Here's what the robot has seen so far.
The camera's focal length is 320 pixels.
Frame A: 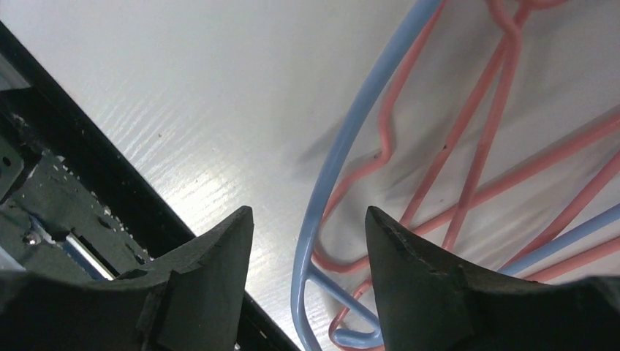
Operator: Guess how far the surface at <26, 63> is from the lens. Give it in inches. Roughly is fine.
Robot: 7 inches
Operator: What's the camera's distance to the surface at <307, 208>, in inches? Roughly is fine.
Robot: 6 inches
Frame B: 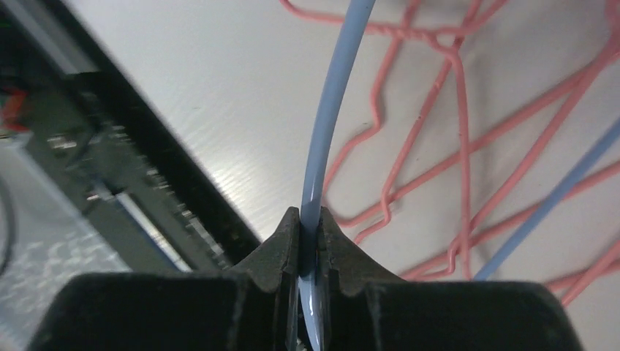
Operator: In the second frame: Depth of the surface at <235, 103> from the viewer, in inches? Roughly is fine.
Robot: 8 inches
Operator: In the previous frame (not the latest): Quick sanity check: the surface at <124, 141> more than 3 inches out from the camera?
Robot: yes
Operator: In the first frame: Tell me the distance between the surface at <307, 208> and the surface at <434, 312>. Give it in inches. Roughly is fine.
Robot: 4 inches
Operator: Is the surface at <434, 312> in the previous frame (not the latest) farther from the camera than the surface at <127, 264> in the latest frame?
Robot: no
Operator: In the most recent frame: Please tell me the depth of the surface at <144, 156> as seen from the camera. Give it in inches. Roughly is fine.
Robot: 10 inches
